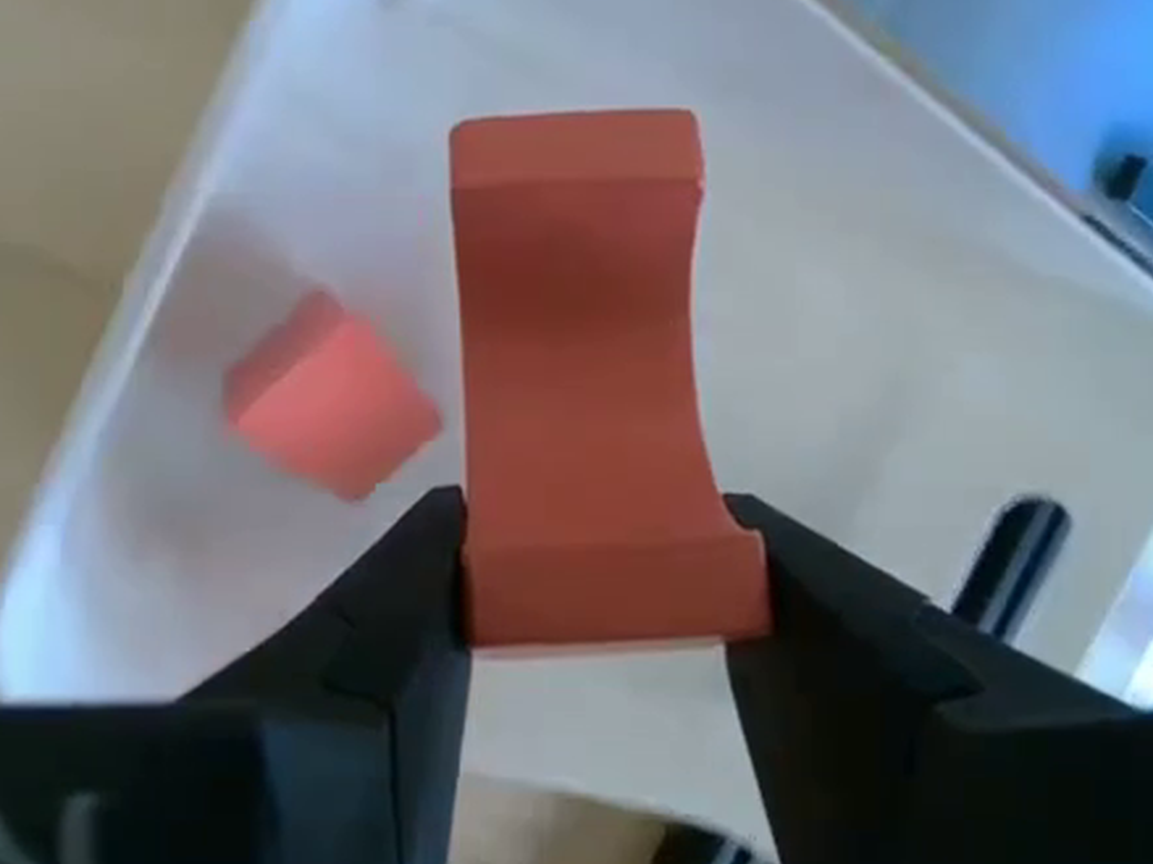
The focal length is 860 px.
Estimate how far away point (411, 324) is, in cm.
19.3
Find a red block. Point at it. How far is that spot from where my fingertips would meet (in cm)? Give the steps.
Where the fingertips would meet: pixel (580, 556), depth ≈ 10.9 cm
Red block: pixel (573, 332), depth ≈ 9.5 cm
Forward = object depth - fingertip depth = 9.5 - 10.9 = -1.4 cm
Right of the fingertips ≈ -0.2 cm
Down from the fingertips ≈ -2.7 cm
Total distance = √(forward² + right² + down²) = √((-1.4)² + (-0.2)² + (-2.7)²) = 3.0 cm
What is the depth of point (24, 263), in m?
0.165
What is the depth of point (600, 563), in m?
0.080
